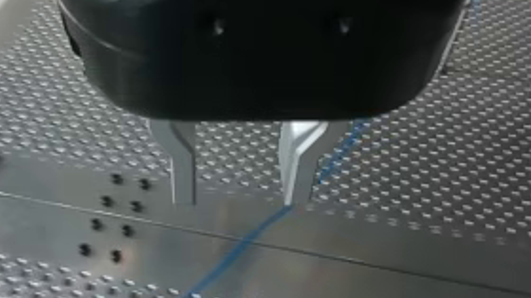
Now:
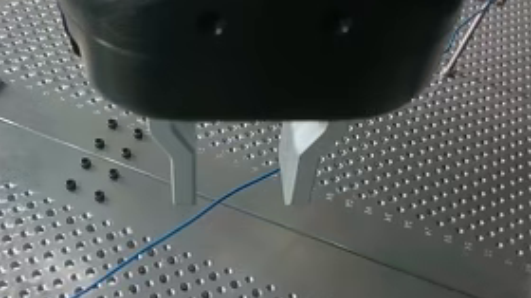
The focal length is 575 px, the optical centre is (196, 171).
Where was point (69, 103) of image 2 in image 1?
[68, 165]
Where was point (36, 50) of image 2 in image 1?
[27, 117]
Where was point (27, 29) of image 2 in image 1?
[14, 98]
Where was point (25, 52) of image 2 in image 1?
[15, 121]
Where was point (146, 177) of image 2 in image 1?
[161, 227]
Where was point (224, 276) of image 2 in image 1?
out of view
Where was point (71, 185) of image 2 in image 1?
[84, 249]
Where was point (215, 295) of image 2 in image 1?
out of view
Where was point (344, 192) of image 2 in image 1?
[364, 208]
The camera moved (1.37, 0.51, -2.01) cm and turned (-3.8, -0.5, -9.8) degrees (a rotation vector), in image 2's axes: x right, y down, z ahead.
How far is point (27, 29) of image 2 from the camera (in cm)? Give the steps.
Same point in image 1: (14, 98)
Lens distortion: small
Without the rotation = (14, 98) rotated by (3.8, 0.5, 9.8) degrees = (36, 29)
Disparity in x = 36 - 27 = 9 px, too small to triangulate
Depth: about 68.3 cm
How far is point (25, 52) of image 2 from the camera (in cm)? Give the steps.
Same point in image 1: (15, 121)
Lens distortion: small
Without the rotation = (15, 121) rotated by (3.8, 0.5, 9.8) degrees = (33, 53)
Disparity in x = 33 - 25 = 8 px, too small to triangulate
Depth: about 65.9 cm
